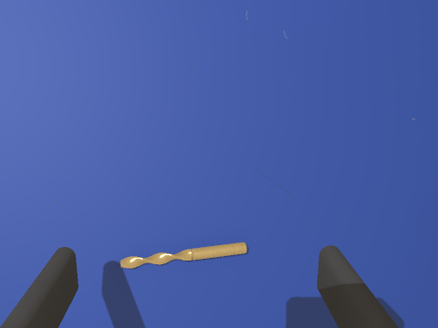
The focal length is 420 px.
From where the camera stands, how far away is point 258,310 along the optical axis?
0.713 feet

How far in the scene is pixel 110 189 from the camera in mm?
202

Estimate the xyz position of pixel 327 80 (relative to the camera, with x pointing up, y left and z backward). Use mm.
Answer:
(45, -59, -230)

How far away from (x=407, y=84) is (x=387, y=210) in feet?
0.235

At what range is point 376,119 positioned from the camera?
0.236 meters

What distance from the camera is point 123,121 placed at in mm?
204

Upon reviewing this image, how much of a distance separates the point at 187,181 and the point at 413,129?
13.2 centimetres

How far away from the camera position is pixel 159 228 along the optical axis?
0.207 metres

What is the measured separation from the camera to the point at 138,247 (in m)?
0.204

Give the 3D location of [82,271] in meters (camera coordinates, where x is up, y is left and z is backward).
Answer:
(-0.052, 0.066, -0.198)

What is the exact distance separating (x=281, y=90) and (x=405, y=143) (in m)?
0.078

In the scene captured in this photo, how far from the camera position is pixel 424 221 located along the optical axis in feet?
0.791

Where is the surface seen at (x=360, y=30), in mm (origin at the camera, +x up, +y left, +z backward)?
(74, -78, -236)

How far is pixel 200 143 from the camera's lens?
21.3 centimetres

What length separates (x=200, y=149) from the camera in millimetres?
213

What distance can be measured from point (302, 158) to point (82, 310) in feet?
0.446

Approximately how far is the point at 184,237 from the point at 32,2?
0.452 feet
